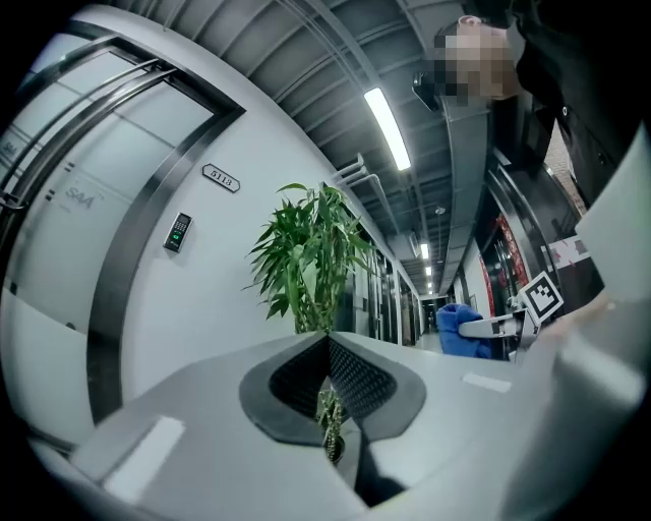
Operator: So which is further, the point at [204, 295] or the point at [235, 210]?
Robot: point at [235, 210]
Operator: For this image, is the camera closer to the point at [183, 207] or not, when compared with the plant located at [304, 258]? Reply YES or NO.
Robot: NO
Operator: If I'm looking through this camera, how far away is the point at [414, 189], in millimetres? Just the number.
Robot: 2452
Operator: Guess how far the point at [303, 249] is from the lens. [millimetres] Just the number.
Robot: 525
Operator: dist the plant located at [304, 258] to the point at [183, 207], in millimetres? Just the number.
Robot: 726
